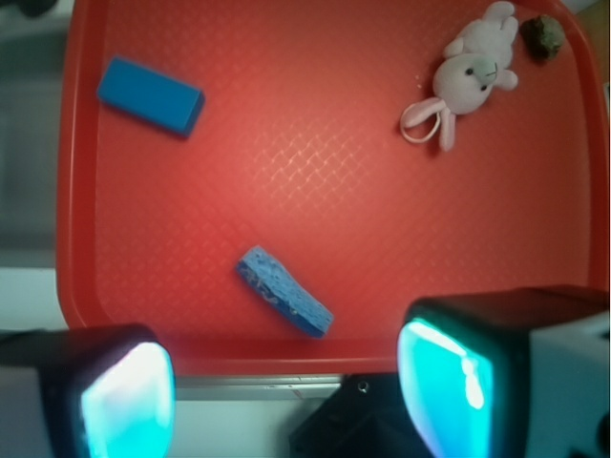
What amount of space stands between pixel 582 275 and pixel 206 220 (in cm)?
29.7

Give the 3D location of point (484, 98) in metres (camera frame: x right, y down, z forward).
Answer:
(0.126, -0.088, 0.195)

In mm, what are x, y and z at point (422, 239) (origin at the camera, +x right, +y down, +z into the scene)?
(92, 4, 218)

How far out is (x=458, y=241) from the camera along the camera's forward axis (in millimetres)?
221

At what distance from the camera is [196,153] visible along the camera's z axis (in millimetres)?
202

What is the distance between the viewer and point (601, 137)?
0.749 feet

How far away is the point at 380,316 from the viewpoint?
21.6 cm

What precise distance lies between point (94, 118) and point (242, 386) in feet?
0.655

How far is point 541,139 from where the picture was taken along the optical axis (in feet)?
0.745

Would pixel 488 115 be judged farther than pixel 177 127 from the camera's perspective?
Yes

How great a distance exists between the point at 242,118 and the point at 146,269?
11.6 cm

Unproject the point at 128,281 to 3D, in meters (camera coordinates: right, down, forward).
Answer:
(-0.105, 0.031, 0.200)

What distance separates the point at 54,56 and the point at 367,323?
0.279 meters

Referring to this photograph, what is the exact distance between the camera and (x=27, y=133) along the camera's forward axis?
0.638 ft

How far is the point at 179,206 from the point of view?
20.2 cm

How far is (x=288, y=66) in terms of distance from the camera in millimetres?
207

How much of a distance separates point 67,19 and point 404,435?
0.356 m

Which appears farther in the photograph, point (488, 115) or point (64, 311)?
point (488, 115)

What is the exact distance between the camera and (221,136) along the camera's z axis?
0.668 feet

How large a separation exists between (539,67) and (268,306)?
27.7 centimetres

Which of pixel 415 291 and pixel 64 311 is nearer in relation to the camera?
pixel 64 311
